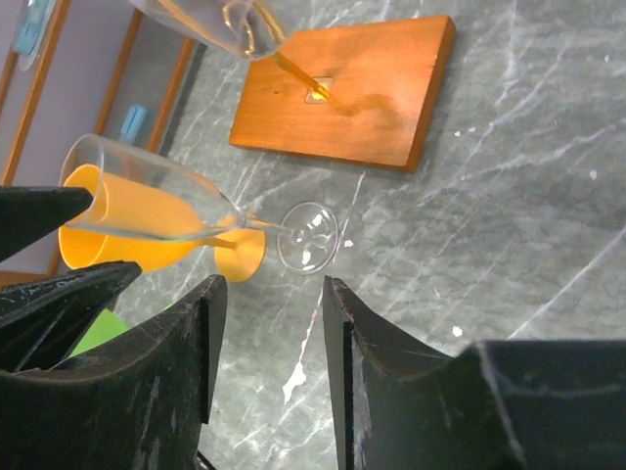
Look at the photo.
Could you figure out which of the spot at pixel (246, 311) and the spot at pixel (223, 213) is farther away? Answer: the spot at pixel (246, 311)
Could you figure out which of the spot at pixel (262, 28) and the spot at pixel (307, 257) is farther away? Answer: the spot at pixel (307, 257)
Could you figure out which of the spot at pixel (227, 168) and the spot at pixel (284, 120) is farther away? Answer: the spot at pixel (227, 168)
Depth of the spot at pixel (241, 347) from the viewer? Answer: ~418 millimetres
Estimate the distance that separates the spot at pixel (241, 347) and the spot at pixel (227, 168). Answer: ~195 millimetres
